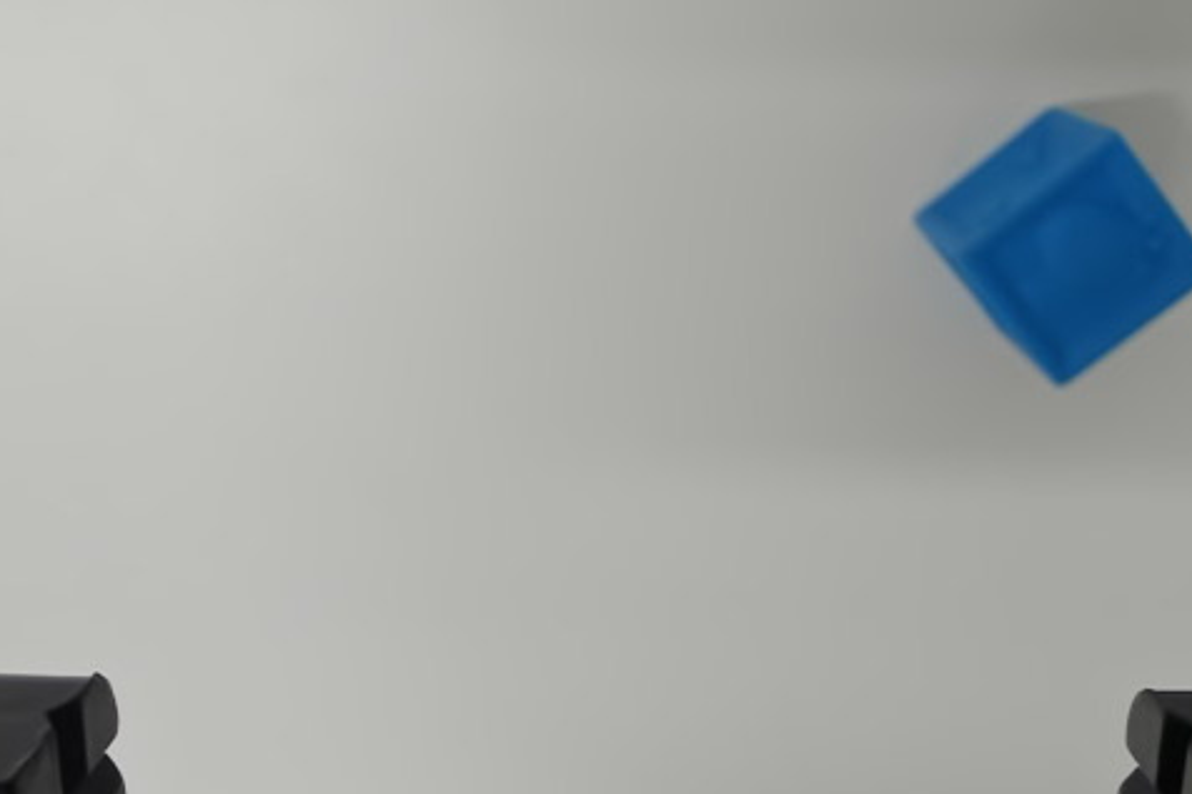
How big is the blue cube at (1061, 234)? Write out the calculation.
Real span ≈ 6.9 cm
Edges: (997, 153), (1137, 329)
Apparent span = √((1137 - 997)² + (329 - 153)²) = 225 px
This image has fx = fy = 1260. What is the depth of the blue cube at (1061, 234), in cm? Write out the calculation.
Depth = focal length · real span / apparent span = 1260 · 6.9 / 225 = 38.6 cm
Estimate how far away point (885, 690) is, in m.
0.456
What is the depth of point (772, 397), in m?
0.421
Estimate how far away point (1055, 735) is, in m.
0.465
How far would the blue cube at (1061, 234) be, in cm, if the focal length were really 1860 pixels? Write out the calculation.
Depth = focal length · real span / apparent span = 1860 · 6.9 / 225 = 57.0 cm
